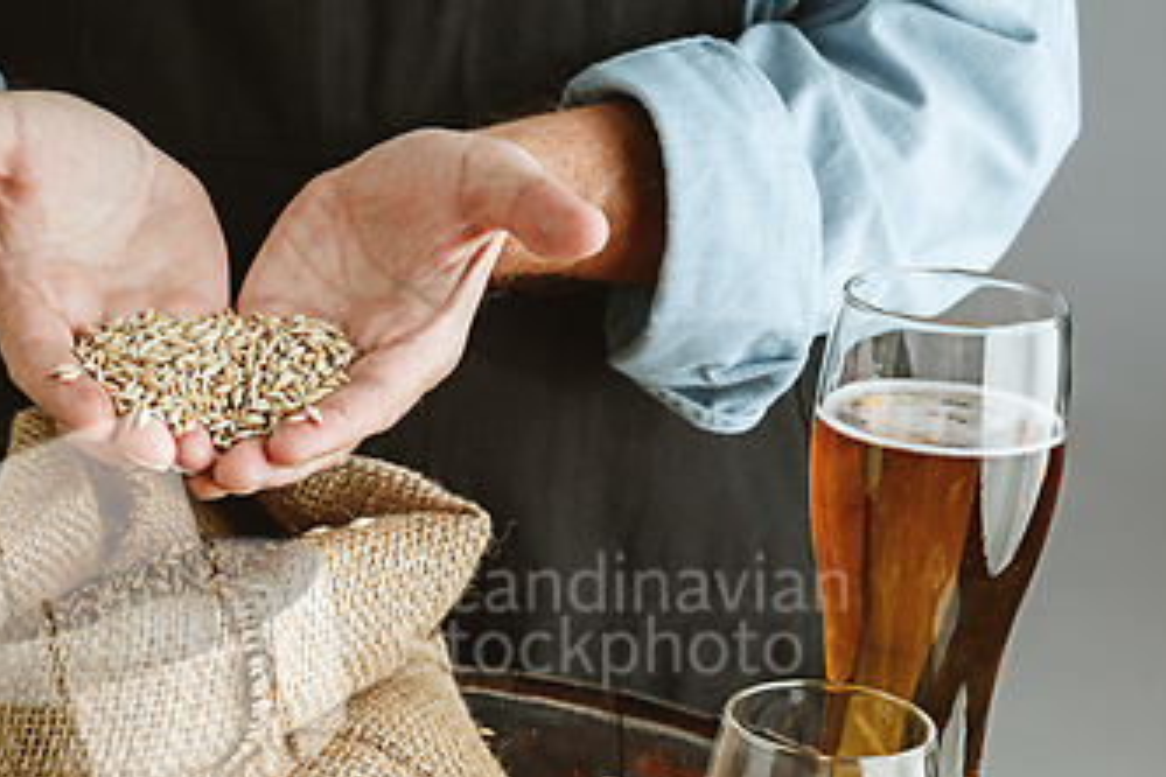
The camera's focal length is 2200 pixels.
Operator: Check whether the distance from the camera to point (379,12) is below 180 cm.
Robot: yes
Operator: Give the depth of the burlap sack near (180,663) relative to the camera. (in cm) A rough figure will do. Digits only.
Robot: 72
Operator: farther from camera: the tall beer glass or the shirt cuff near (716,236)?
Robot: shirt cuff
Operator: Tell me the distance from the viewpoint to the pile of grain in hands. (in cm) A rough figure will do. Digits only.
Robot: 88
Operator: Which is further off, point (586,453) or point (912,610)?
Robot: point (586,453)
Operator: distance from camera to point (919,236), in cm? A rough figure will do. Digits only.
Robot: 97
